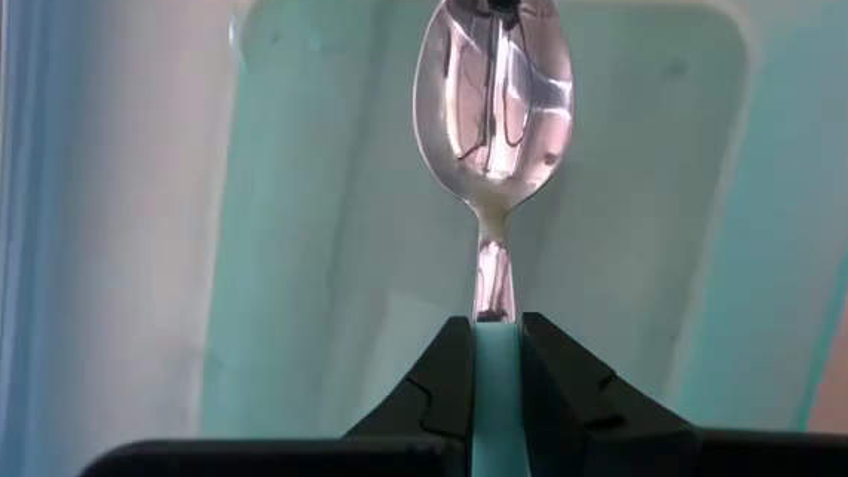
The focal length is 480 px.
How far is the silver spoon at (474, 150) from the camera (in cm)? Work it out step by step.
True size ≈ 3.3 cm
Edge pixels: (421, 150), (565, 150)
Size in pixels = 565 − 421 = 144 px
Depth = focal length × true size / size in pixels = 480 × 3.3 / 144 = 11.0 cm
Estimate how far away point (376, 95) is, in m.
0.158
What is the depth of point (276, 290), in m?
0.178
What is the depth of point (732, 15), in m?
0.123
